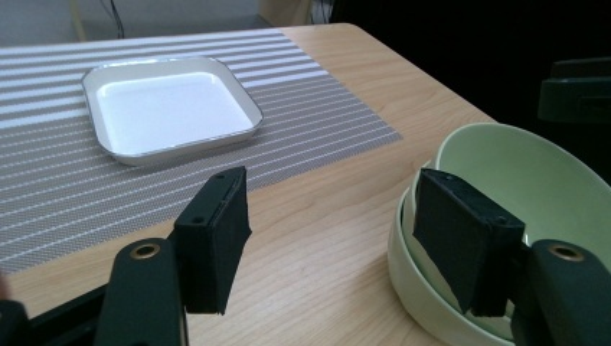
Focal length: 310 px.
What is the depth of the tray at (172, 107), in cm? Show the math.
Actual size: about 15.2 cm
Edge pixels: (92, 123), (241, 86)
Size in the image = sqrt((241 - 92)^2 + (123 - 86)^2) = 154 px
Depth = focal length * actual size / size in the image = 310 * 15.2 / 154 = 30.6 cm
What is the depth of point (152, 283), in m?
0.061
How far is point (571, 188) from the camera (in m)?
0.199
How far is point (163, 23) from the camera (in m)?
1.971
